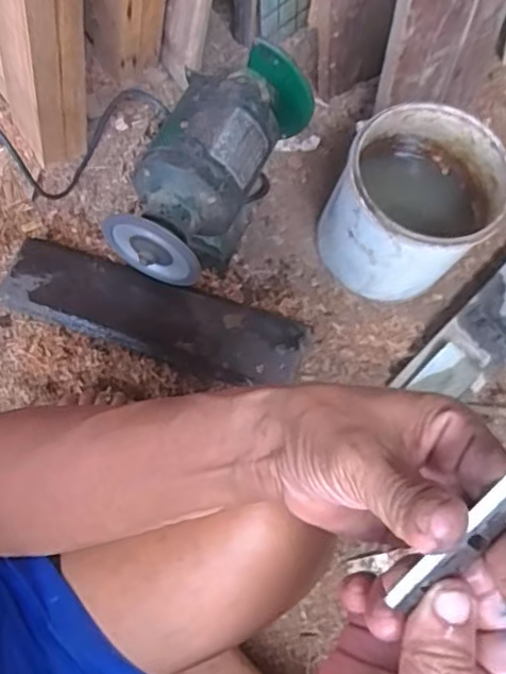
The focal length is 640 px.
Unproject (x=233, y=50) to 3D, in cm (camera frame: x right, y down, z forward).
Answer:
(-3.7, -46.0, 99.4)

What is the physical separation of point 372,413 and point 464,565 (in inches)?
2.75

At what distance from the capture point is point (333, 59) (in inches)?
35.31

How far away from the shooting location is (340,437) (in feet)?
0.956

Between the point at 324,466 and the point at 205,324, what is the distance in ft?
1.641

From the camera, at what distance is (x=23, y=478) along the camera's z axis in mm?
367

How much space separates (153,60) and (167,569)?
0.803m

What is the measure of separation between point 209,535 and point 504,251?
66.1cm

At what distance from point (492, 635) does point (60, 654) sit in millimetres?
244

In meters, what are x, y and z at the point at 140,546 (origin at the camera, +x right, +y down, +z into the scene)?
(-0.069, 0.122, 0.377)

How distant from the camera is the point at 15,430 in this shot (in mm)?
381

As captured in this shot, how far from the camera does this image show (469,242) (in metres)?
0.696

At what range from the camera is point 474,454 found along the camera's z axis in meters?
0.296

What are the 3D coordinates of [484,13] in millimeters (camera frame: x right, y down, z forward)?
(283, -409, 816)

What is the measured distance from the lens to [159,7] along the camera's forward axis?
0.843 metres

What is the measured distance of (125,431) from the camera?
363mm

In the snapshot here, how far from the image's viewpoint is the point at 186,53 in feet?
2.830
